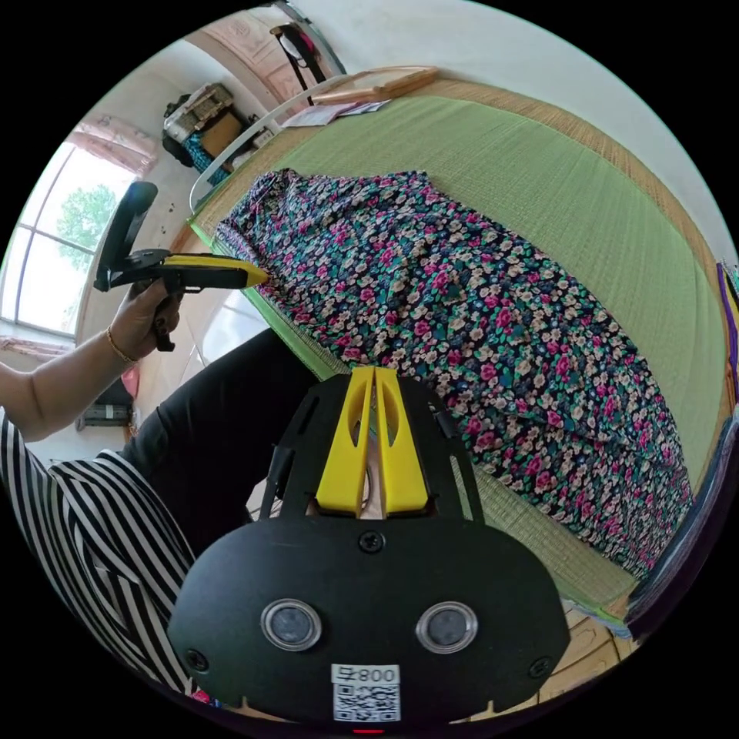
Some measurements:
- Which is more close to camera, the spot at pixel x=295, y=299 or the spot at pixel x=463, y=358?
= spot at pixel x=463, y=358
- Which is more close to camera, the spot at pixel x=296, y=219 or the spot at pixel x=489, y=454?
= spot at pixel x=489, y=454
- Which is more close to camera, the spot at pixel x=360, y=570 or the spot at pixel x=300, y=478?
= spot at pixel x=360, y=570
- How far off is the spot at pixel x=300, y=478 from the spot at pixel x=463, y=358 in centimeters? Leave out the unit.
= 23.4
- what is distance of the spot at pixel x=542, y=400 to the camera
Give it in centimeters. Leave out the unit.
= 20.9
